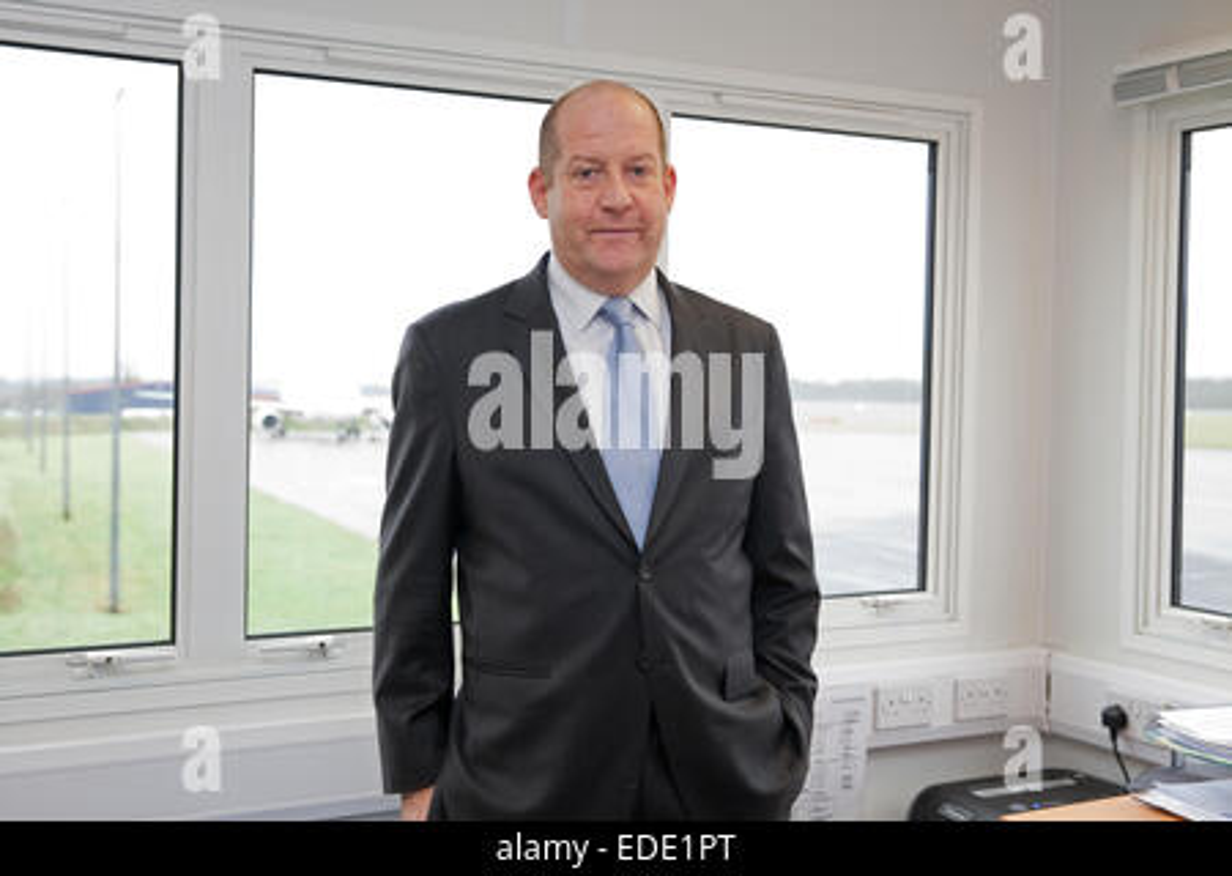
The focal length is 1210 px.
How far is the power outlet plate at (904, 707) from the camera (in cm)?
255.7
